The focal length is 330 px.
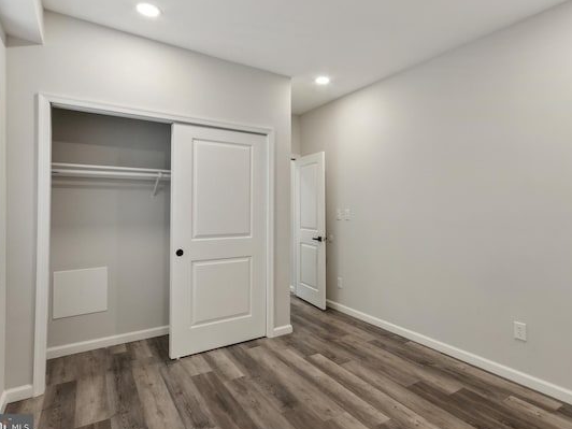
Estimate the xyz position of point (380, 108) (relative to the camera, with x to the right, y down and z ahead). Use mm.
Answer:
(1041, -1170, 3554)

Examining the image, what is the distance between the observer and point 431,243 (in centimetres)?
304

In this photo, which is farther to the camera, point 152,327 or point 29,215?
point 152,327

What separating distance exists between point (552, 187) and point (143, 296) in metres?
3.56

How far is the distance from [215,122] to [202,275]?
1.41m

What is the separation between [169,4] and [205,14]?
9.8 inches

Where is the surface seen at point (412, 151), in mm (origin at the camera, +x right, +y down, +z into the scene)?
(1263, -632, 3209)

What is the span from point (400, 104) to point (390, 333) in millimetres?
2373

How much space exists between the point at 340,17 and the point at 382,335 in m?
2.92

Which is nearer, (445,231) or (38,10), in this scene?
(38,10)

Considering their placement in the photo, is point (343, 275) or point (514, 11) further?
point (343, 275)

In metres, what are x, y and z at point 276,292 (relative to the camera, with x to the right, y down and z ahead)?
(-0.08, 0.80, 3.41)

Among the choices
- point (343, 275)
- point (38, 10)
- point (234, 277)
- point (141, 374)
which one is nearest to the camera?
point (38, 10)

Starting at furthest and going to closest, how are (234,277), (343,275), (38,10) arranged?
(343,275) → (234,277) → (38,10)

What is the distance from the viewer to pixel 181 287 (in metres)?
2.94

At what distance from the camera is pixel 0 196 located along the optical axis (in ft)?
7.08

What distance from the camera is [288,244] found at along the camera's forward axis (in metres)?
3.44

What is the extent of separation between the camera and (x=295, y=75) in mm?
3450

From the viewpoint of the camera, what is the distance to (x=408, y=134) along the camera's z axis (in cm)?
324

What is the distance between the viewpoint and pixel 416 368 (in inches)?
104

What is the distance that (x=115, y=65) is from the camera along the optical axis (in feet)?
8.69

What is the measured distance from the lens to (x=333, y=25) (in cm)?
251

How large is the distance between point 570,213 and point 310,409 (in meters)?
2.16
